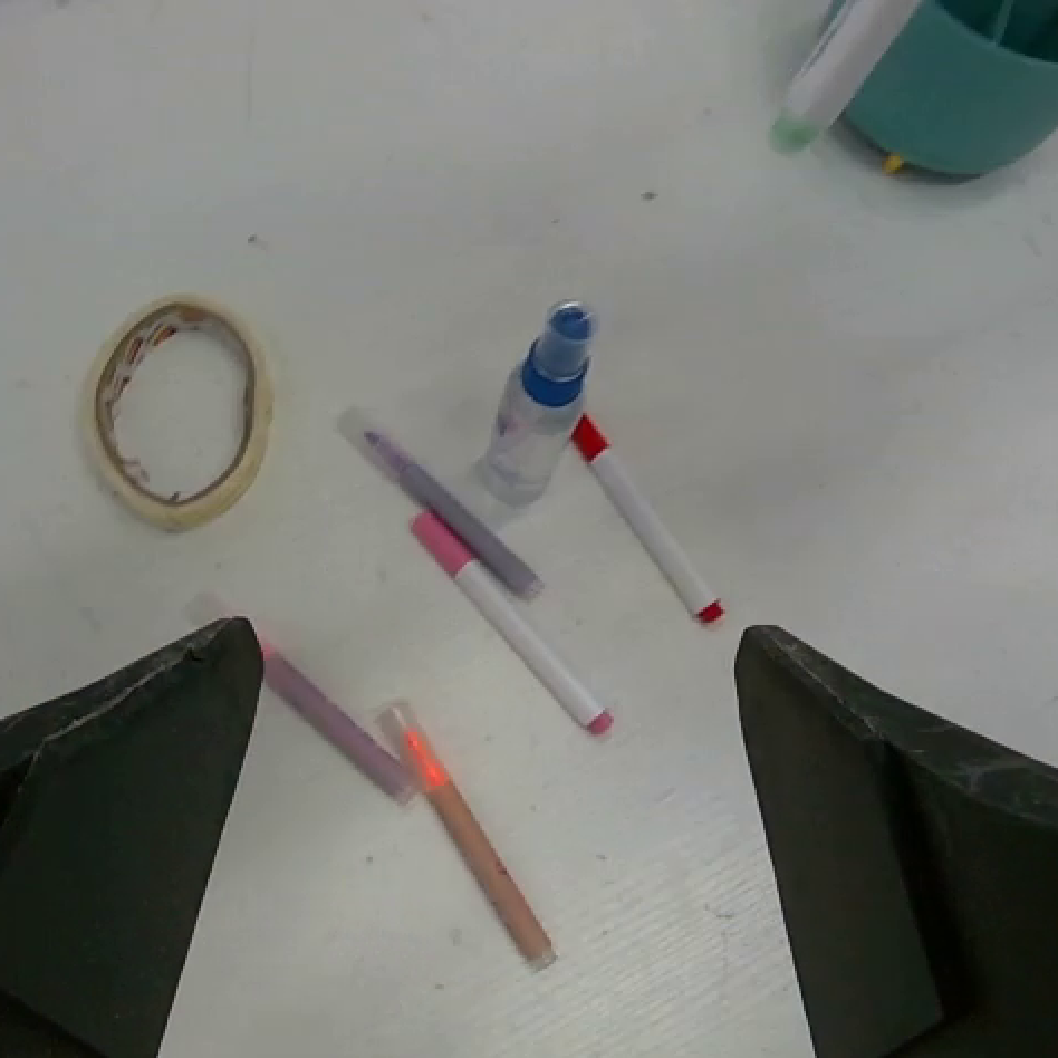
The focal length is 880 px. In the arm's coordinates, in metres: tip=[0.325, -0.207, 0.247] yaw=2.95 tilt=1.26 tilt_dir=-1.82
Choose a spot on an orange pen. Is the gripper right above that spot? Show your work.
Orange pen: pixel (472, 831)
Spot straight below the gripper: (418, 781)
Error right in the picture ≈ 0.022 m
Error up in the picture ≈ -0.019 m
Picture right, in the arm's axes = (cos(yaw), sin(yaw)) = (cos(2.95), sin(2.95)) = (-0.982, 0.190)
Picture up, in the arm's axes = (-sin(yaw), cos(yaw)) = (-0.190, -0.982)
Move = error right × picture right + error up × picture up = 0.022 × (-0.982, 0.190) + (-0.019) × (-0.190, -0.982) = (-0.018, 0.023) m
New position = tip + move = (0.325, -0.207) + (-0.018, 0.023) = (0.307, -0.184) m
Length of the move = √((-0.018)² + 0.023²) = 0.029 m
Lined up (within 0.02 m)? 0.029 ≥ 0.02, so no
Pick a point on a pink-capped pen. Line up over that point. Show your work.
Pink-capped pen: pixel (510, 621)
Spot straight below the gripper: (418, 781)
Error right in the picture ≈ 0.036 m
Error up in the picture ≈ 0.068 m
Picture right, in the arm's axes = (cos(yaw), sin(yaw)) = (cos(2.95), sin(2.95)) = (-0.982, 0.190)
Picture up, in the arm's axes = (-sin(yaw), cos(yaw)) = (-0.190, -0.982)
Move = error right × picture right + error up × picture up = 0.036 × (-0.982, 0.190) + 0.068 × (-0.190, -0.982) = (-0.048, -0.060) m
New position = tip + move = (0.325, -0.207) + (-0.048, -0.060) = (0.277, -0.267) m
Length of the move = √((-0.048)² + (-0.060)²) = 0.077 m
Lined up already (within 0.02 m)? 0.077 ≥ 0.02, so no
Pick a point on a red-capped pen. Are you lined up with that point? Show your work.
Red-capped pen: pixel (648, 518)
Spot straight below the gripper: (418, 781)
Error right in the picture ≈ 0.099 m
Error up in the picture ≈ 0.119 m
Picture right, in the arm's axes = (cos(yaw), sin(yaw)) = (cos(2.95), sin(2.95)) = (-0.982, 0.190)
Picture up, in the arm's axes = (-sin(yaw), cos(yaw)) = (-0.190, -0.982)
Move = error right × picture right + error up × picture up = 0.099 × (-0.982, 0.190) + 0.119 × (-0.190, -0.982) = (-0.120, -0.098) m
New position = tip + move = (0.325, -0.207) + (-0.120, -0.098) = (0.205, -0.305) m
Length of the move = √((-0.120)² + (-0.098)²) = 0.155 m
Lined up (within 0.02 m)? 0.155 ≥ 0.02, so no
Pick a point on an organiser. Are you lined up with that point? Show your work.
Organiser: pixel (989, 79)
Spot straight below the gripper: (418, 781)
Error right in the picture ≈ 0.255 m
Error up in the picture ≈ 0.328 m
Picture right, in the arm's axes = (cos(yaw), sin(yaw)) = (cos(2.95), sin(2.95)) = (-0.982, 0.190)
Picture up, in the arm's axes = (-sin(yaw), cos(yaw)) = (-0.190, -0.982)
Move = error right × picture right + error up × picture up = 0.255 × (-0.982, 0.190) + 0.328 × (-0.190, -0.982) = (-0.313, -0.274) m
New position = tip + move = (0.325, -0.207) + (-0.313, -0.274) = (0.012, -0.481) m
Length of the move = √((-0.313)² + (-0.274)²) = 0.416 m
Lined up (within 0.02 m)? 0.416 ≥ 0.02, so no
